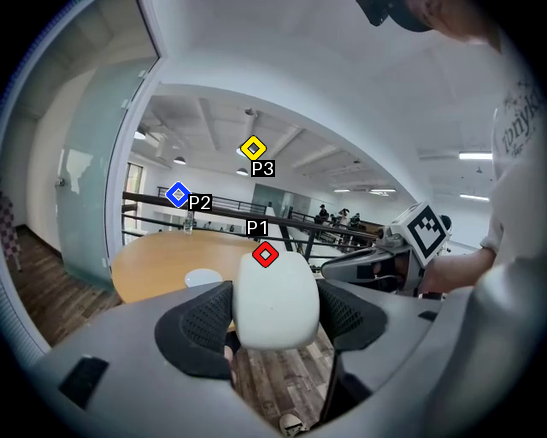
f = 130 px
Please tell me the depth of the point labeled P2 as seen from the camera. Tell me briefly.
18.5 feet, roughly.
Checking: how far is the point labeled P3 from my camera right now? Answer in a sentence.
I'd estimate 8.7 feet.
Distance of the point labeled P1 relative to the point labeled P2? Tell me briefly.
Roughly 24.3 feet.
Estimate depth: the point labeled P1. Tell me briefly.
0.3 feet or so.
